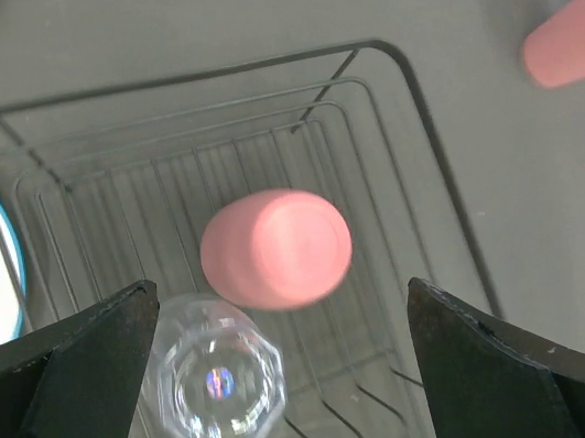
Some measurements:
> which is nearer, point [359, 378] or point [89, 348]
Point [89, 348] is nearer.
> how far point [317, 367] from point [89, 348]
Somewhere around 0.266 m.
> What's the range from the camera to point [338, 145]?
0.367 m.
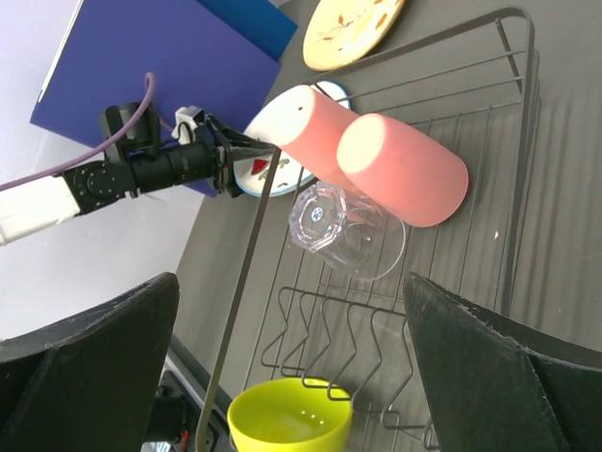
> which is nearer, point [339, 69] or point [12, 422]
Point [12, 422] is nearer.
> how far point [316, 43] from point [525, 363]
Somewhere around 0.633 m.
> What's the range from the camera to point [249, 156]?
0.540 m.
